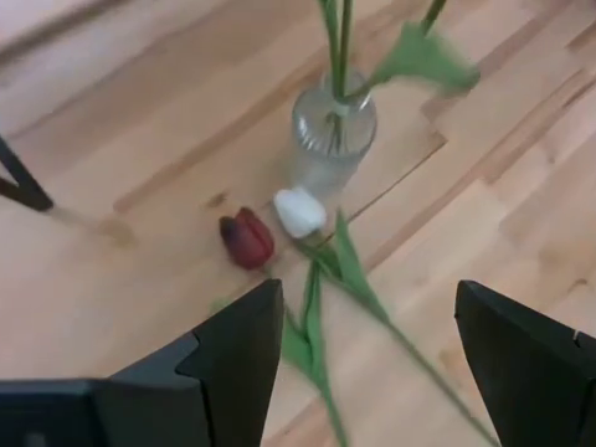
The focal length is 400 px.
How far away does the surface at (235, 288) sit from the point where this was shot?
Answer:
Depth: 31.5 centimetres.
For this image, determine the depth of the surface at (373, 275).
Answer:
That's 32.9 centimetres.
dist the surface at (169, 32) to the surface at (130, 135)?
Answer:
Best guess: 9.8 centimetres.
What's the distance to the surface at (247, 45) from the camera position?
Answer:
The surface at (247, 45) sits about 35.8 centimetres away.
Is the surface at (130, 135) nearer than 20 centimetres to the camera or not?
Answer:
no
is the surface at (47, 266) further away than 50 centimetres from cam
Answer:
no
